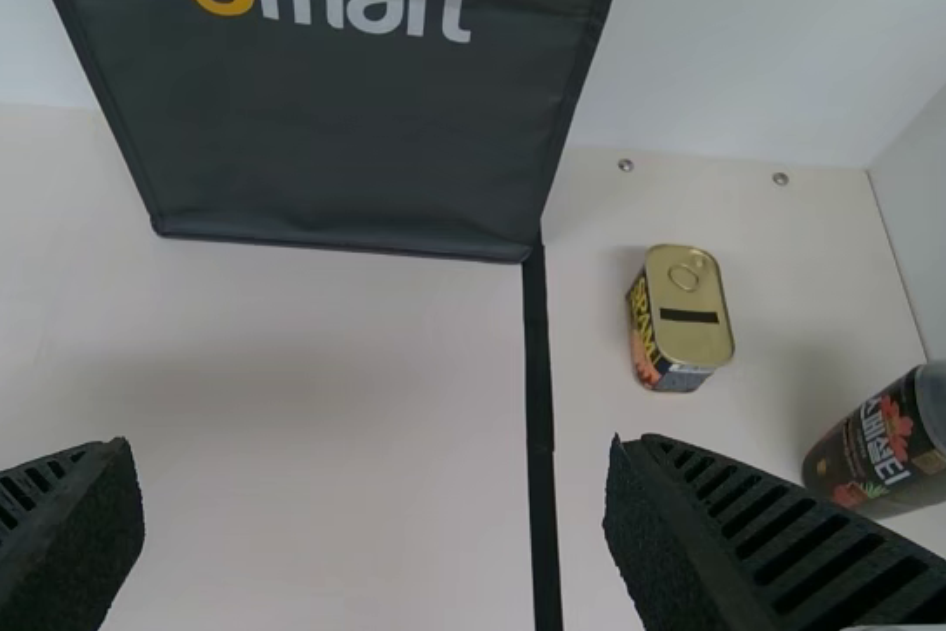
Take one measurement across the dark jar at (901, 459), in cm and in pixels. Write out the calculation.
Real size ≈ 7.7 cm
Opposite edges: (881, 390), (916, 509)
Size in pixels = √((916 − 881)² + (509 − 390)²) = 124 px
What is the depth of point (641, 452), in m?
0.106
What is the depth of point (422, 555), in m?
0.438
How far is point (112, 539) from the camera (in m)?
0.104
